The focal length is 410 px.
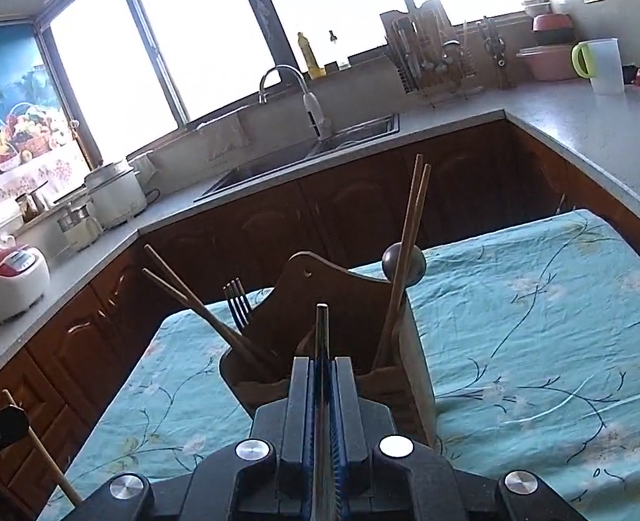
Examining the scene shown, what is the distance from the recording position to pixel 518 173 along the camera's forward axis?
3.776 feet

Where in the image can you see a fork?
(237, 302)

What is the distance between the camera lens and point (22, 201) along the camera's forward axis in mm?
1541

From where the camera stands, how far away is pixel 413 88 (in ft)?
4.731

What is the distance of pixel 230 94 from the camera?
194.9 centimetres

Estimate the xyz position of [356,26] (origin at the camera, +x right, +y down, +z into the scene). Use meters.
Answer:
(0.169, -1.081, 1.673)

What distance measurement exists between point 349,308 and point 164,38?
2.142 meters

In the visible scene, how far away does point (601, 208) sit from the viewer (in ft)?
1.872

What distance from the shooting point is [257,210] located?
1402mm

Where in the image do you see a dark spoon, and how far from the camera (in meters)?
[415,264], 0.305 meters

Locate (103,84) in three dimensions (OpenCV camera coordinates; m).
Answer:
(-1.272, -1.035, 2.003)

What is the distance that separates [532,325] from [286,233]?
110.2cm

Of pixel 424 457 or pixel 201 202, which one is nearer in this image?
pixel 424 457

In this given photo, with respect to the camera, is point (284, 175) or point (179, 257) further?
point (179, 257)

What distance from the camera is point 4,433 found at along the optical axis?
14.6 cm

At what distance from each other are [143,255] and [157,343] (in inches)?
38.27

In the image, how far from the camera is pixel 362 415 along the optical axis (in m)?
0.089

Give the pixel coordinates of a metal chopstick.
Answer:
(323, 405)

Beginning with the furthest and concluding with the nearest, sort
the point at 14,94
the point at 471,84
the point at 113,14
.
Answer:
the point at 113,14, the point at 14,94, the point at 471,84

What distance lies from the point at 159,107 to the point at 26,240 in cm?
101.1
